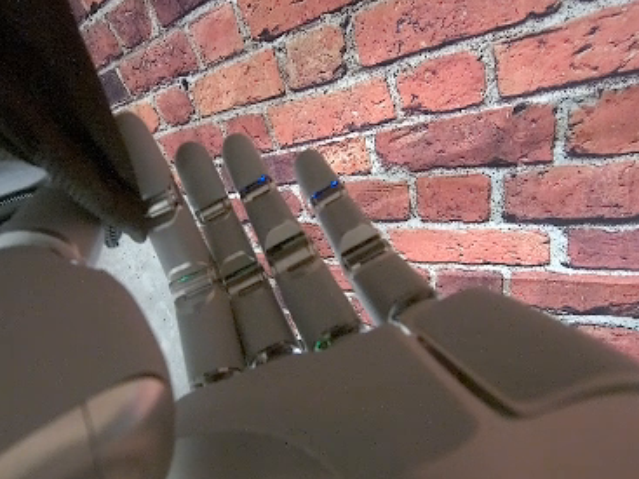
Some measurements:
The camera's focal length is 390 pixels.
Q: Depth reading at the red brick wall at pixel (516, 82)? Tell me briefly.
A: About 47.1 cm from the camera.
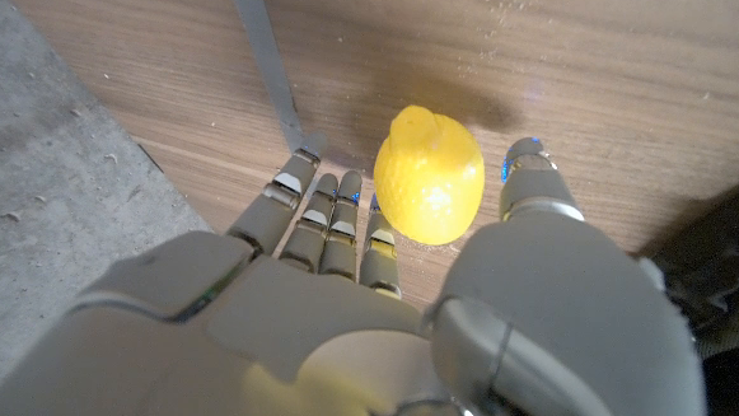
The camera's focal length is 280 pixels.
Q: Depth reading at the ball at pixel (429, 173)? Tell me briefly.
A: About 12.1 cm from the camera.
